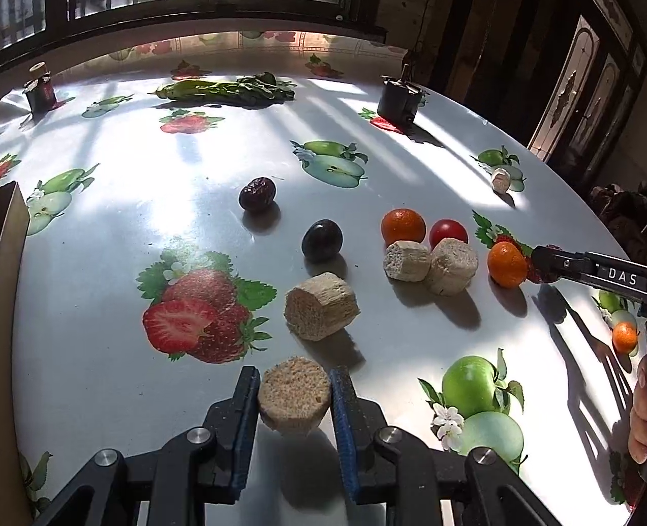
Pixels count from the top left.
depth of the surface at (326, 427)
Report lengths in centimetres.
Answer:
12.7 cm
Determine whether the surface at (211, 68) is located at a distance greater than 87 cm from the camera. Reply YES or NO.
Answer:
NO
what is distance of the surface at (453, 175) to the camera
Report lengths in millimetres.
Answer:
331 mm
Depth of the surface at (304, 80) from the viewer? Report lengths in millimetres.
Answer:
497 mm
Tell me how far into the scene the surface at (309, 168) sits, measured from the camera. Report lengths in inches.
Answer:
10.6 in
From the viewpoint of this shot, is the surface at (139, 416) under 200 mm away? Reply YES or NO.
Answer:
YES
